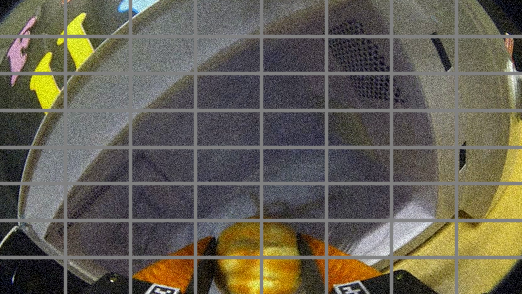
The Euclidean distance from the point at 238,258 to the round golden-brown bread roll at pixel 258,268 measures 0.5 inches.
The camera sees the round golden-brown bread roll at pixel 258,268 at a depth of 3.9 inches.
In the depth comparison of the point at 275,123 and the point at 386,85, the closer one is the point at 386,85.
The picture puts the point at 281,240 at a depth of 4.7 inches.
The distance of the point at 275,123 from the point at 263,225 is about 6.7 inches.
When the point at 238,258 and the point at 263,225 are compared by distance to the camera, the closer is the point at 238,258.
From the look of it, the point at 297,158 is 10.6 inches from the camera.
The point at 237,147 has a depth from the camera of 11.2 inches.
